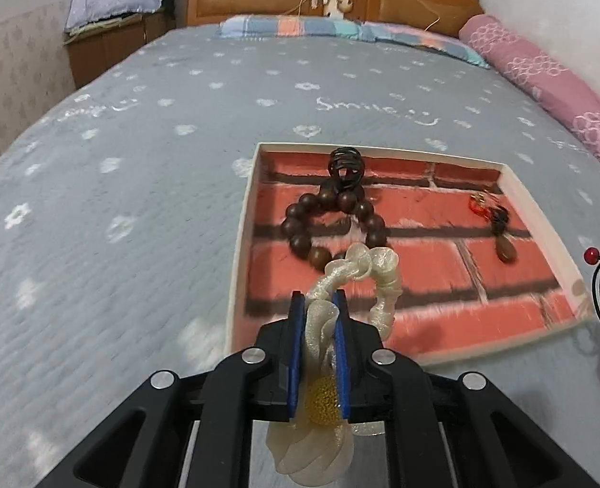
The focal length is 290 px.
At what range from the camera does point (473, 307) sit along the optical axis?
0.721ft

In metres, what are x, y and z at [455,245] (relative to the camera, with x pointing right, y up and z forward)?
(0.155, -0.003, 0.266)

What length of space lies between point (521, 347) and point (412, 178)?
233 mm

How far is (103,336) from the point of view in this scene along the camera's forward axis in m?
0.19

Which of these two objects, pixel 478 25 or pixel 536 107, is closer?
pixel 536 107

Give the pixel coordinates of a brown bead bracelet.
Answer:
(301, 215)

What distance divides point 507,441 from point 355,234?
9.20 inches

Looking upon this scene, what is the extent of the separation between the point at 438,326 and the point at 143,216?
29.6 centimetres

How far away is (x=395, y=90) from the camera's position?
0.59 metres

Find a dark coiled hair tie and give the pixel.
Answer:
(346, 165)

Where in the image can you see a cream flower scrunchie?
(377, 275)

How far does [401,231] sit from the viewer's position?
277 mm

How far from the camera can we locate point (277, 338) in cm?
9.0

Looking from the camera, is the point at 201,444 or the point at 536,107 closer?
the point at 201,444

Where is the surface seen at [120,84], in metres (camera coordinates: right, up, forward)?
(-0.486, 0.409, 0.592)

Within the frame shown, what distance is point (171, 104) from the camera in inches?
19.02

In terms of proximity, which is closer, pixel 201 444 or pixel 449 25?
pixel 201 444

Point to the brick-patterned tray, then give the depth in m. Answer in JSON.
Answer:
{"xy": [241, 258], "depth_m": 0.219}

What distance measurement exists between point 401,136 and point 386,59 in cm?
62.8

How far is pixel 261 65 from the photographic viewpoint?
0.67 meters

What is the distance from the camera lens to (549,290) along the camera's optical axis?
227mm
